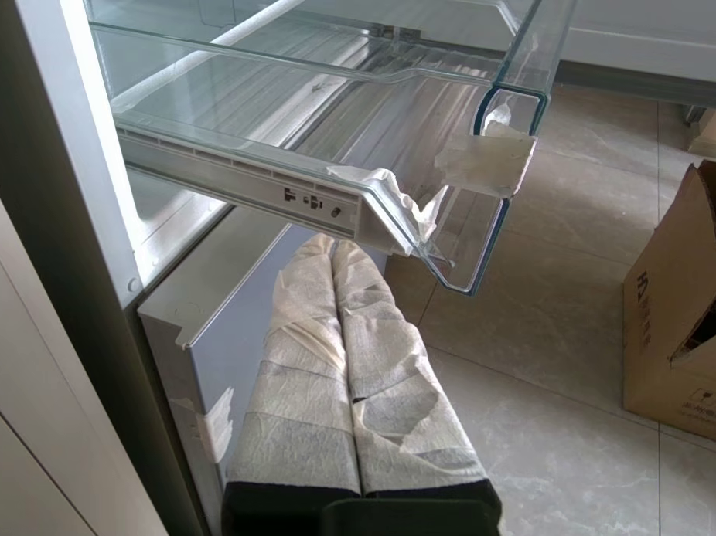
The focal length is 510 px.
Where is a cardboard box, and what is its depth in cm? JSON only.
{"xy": [704, 388], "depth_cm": 105.8}
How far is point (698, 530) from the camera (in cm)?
103.6
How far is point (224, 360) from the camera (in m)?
0.42
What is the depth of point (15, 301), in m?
0.31
